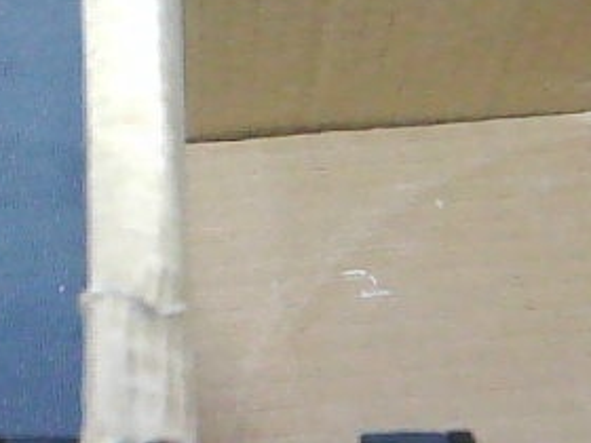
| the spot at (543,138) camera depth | 0.342 meters |
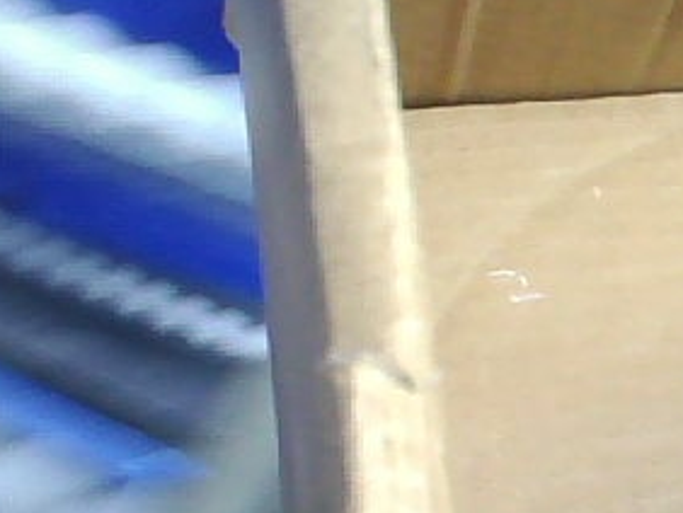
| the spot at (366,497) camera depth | 0.095 meters |
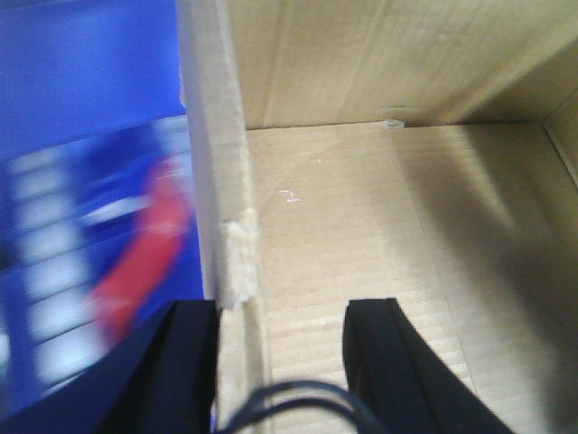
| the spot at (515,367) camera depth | 0.302 meters |
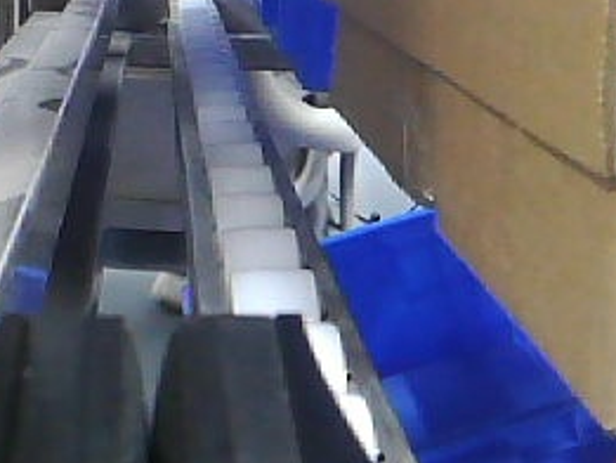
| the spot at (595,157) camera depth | 0.230 meters |
